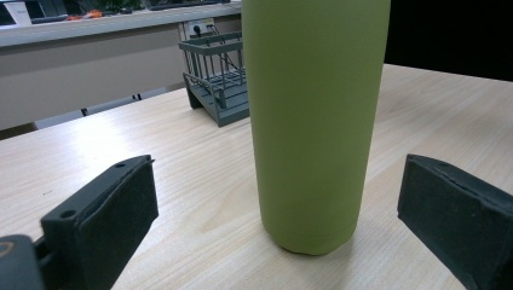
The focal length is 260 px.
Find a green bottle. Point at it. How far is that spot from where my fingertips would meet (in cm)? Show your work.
Where the fingertips would meet: pixel (278, 162), depth ≈ 11.4 cm
Green bottle: pixel (316, 40), depth ≈ 10.5 cm
Forward = object depth − fingertip depth = 10.5 − 11.4 = -0.9 cm
Right of the fingertips ≈ 1.4 cm
Down from the fingertips ≈ -4.9 cm
Straight-line distance = √(forward² + right² + down²) = √((-0.9)² + 1.4² + (-4.9)²) = 5.2 cm
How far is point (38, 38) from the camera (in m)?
1.178
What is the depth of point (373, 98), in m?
0.128
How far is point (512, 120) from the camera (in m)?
0.314
